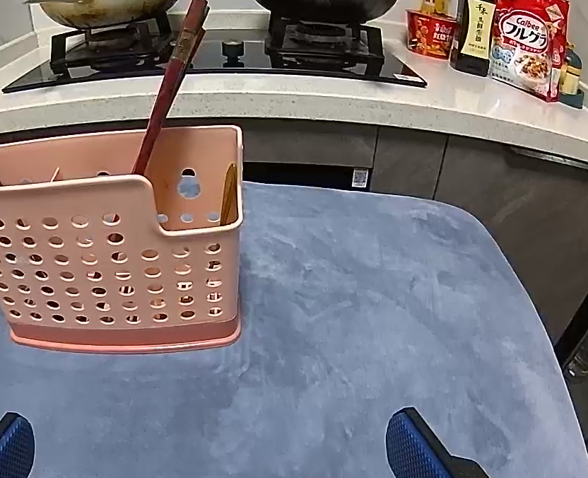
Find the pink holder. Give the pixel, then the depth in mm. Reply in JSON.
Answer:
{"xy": [107, 263], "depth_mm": 250}

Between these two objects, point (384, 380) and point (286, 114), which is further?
point (286, 114)

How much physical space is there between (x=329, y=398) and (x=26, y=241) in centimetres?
22.5

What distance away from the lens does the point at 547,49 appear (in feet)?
2.602

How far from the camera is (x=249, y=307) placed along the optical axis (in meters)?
0.347

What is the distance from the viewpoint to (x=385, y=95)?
65.0cm

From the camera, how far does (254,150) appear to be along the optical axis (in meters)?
0.672

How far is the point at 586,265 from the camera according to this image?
0.855 metres

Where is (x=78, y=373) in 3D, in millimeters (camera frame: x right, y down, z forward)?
(-153, 95, 275)

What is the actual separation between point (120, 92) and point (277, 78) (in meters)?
0.246

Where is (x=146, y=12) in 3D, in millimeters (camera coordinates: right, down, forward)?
(-262, -452, 741)

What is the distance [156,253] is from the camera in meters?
0.256

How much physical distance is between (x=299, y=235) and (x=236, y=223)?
7.04 inches

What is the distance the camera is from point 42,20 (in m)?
0.989

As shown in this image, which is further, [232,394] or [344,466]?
[232,394]

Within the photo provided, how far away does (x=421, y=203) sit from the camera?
0.512 metres

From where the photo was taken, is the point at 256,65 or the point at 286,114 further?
the point at 256,65

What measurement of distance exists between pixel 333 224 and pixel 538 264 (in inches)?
24.80
